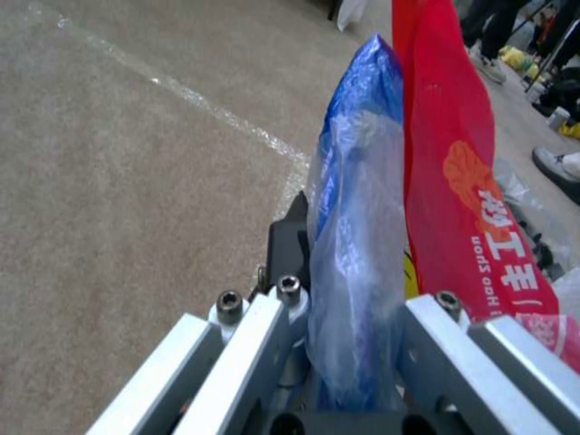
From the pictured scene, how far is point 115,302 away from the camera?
398mm

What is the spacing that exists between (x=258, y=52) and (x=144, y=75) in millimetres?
410

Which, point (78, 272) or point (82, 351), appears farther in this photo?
point (78, 272)

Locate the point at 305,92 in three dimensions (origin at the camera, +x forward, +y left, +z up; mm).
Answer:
(942, -51, 302)

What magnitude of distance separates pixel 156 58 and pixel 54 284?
532 mm

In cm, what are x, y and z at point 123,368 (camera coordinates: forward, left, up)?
(36.0, 20.6, -14.0)

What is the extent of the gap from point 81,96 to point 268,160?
39.3 cm

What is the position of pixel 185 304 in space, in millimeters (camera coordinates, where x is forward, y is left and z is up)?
(430, 153, -97)

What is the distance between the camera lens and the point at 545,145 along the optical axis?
5.138 ft

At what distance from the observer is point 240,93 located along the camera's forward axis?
0.802 meters

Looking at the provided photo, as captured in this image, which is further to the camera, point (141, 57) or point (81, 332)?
point (141, 57)

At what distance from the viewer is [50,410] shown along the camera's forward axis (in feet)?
1.034

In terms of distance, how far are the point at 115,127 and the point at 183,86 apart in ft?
0.689

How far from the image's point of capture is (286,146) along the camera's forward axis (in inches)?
29.01

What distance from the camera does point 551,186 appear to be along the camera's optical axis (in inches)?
48.96

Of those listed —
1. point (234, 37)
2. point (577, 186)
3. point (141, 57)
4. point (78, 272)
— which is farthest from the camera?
point (577, 186)

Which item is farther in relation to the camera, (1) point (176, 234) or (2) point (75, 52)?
(2) point (75, 52)

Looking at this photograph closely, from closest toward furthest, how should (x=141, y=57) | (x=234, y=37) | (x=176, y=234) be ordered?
(x=176, y=234), (x=141, y=57), (x=234, y=37)

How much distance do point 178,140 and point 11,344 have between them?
1.225ft

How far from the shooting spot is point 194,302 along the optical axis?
1.430ft

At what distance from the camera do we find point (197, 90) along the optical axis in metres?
0.739

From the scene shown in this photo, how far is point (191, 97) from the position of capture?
71.5 cm

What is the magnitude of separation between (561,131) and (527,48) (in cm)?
162.0
